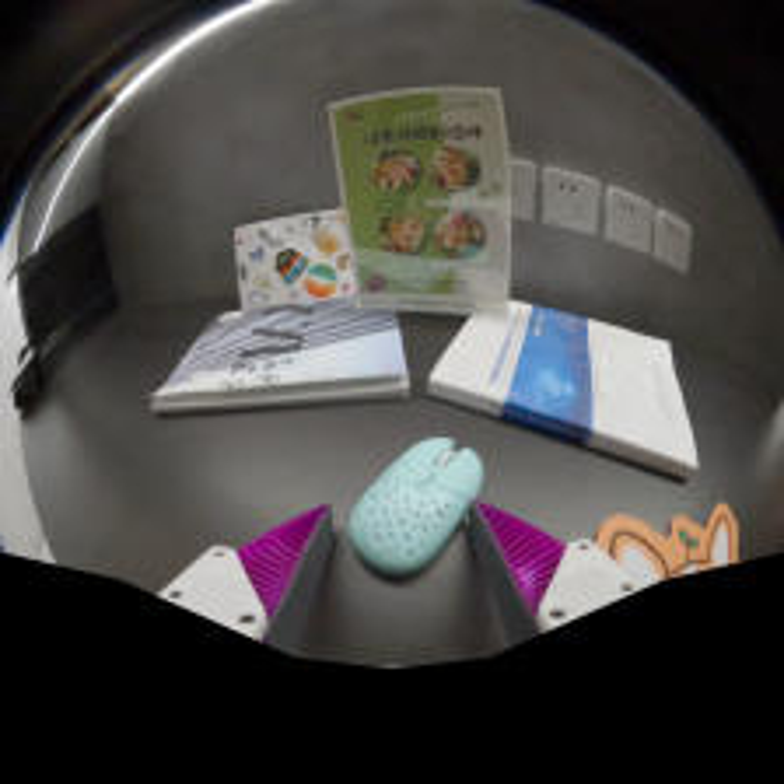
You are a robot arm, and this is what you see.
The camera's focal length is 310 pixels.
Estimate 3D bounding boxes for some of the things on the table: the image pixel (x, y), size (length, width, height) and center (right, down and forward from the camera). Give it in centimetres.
- light blue computer mouse: [411, 512]; [9.5, 5.3, 4.2]; [1.8, 7.3, 18.3] cm

